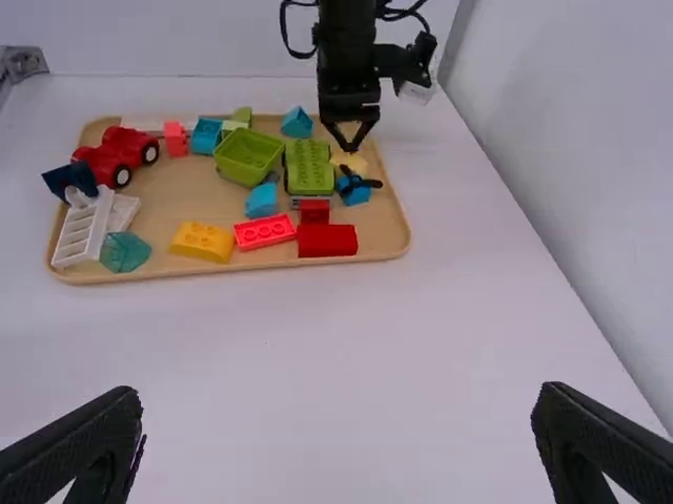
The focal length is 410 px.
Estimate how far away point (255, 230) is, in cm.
44.9
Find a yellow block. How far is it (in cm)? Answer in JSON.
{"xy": [197, 240], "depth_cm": 41.8}
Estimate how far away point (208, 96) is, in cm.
62.2
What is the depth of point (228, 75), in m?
0.67
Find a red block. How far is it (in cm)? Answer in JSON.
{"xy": [321, 240], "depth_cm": 44.2}
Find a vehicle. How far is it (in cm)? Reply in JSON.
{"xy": [127, 149], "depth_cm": 48.0}
